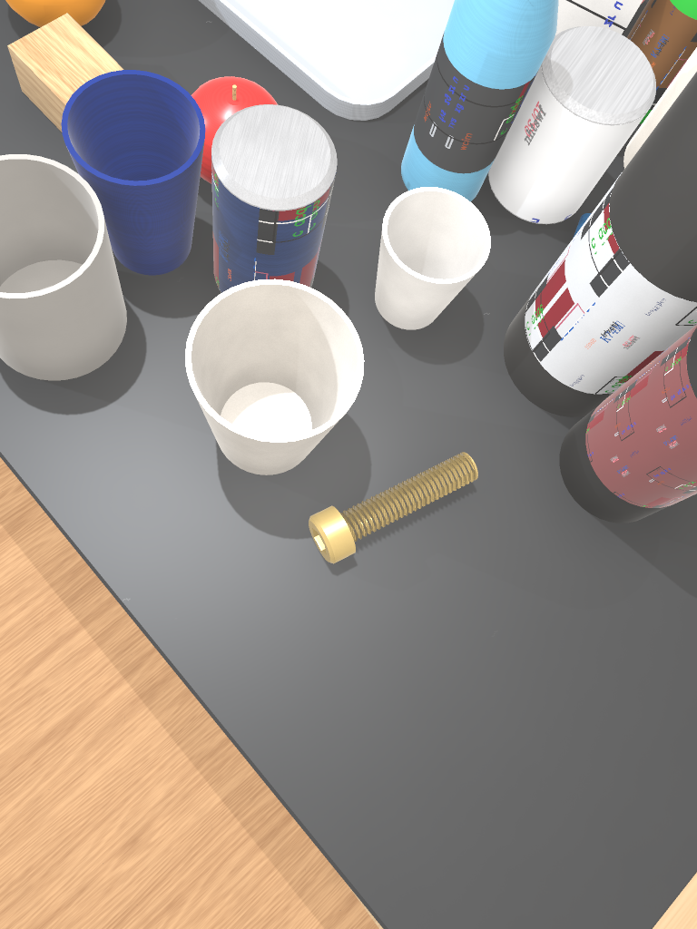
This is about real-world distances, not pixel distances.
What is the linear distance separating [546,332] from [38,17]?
397 millimetres

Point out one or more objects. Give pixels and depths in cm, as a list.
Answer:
- bolt (387, 506): 46.3 cm
- can (269, 195): 40.0 cm

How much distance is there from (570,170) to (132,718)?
3.650 ft

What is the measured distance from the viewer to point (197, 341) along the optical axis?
0.400 metres

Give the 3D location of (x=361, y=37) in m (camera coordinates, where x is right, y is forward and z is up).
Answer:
(0.010, 0.593, 0.323)

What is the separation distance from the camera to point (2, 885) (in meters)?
1.195

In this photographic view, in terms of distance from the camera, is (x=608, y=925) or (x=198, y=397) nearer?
(x=198, y=397)

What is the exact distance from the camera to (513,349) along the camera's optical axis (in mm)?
516

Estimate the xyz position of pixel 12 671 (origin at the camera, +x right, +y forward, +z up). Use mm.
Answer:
(-552, 1287, -340)

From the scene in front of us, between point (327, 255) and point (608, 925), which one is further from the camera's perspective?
point (327, 255)

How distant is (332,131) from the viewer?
0.567 meters

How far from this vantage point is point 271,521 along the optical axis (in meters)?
0.474

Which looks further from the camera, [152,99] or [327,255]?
[327,255]

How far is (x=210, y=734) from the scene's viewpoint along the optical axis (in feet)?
4.280

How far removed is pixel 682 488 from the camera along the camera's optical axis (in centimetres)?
43.1

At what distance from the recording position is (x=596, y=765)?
0.460 m

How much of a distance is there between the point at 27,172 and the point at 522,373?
0.315 m

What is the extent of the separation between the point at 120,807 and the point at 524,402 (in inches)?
41.46
